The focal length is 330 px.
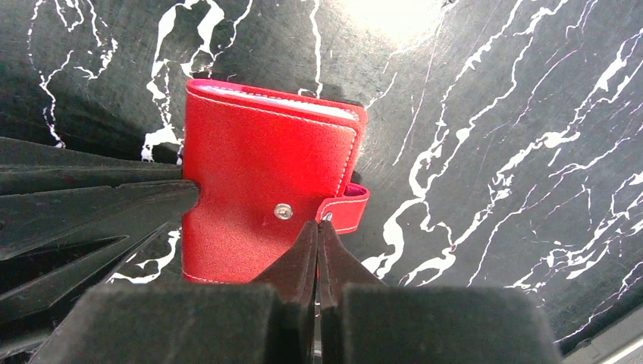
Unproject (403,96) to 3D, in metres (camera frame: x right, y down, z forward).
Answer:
(0.039, -0.043, 0.157)

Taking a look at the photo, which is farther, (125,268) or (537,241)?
(537,241)

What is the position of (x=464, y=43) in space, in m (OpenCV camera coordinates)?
(0.065, -0.065, 0.149)

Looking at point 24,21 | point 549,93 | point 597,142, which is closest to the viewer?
point 24,21

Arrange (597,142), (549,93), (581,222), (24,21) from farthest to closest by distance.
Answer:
(581,222) > (597,142) > (549,93) > (24,21)

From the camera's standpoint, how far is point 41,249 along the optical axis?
0.112 metres

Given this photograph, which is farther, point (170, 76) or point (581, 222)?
point (581, 222)

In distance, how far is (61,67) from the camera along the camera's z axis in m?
0.130

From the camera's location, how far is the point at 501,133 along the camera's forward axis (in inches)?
6.94

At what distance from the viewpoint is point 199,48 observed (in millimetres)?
134

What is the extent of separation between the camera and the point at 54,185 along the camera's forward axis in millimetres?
121

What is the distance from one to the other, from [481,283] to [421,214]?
0.089m

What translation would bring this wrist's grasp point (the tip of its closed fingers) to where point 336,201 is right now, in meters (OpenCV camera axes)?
(0.009, -0.012, 0.007)

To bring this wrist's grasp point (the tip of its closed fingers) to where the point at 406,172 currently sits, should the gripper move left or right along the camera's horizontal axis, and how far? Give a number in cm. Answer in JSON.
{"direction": "right", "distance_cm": 4.8}

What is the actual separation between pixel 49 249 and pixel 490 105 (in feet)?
0.651

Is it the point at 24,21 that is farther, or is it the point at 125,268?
the point at 125,268

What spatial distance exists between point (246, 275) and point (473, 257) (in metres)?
0.152

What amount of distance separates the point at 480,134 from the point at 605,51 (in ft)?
0.227

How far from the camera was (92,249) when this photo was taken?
0.123 meters

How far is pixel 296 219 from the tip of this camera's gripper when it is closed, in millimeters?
16

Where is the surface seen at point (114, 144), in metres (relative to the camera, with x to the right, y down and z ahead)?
(-0.095, -0.019, 0.148)

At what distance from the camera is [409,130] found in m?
0.167

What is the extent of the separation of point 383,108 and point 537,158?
10.2 cm

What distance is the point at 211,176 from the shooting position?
0.489 ft

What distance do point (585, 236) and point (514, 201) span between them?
7.7 centimetres

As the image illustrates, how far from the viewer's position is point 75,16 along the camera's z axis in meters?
0.122

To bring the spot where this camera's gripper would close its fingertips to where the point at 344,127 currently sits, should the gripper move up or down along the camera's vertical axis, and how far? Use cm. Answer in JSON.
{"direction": "up", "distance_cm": 4.4}
